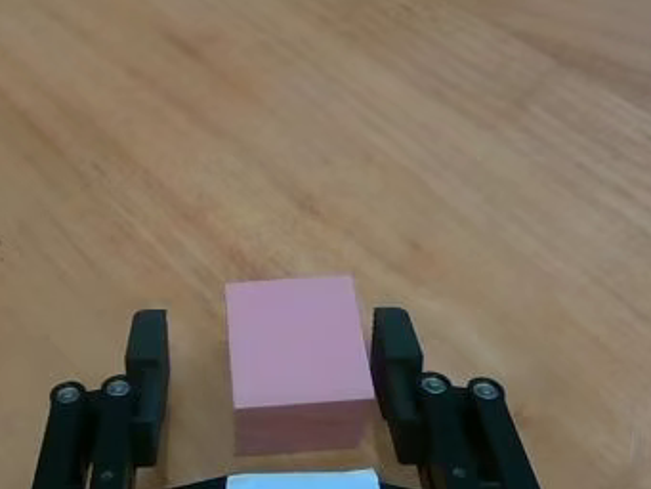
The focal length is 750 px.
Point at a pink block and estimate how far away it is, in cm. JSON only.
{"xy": [302, 384], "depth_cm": 15.8}
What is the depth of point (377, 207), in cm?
22.4
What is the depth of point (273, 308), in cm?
17.0
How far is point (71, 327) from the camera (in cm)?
20.1
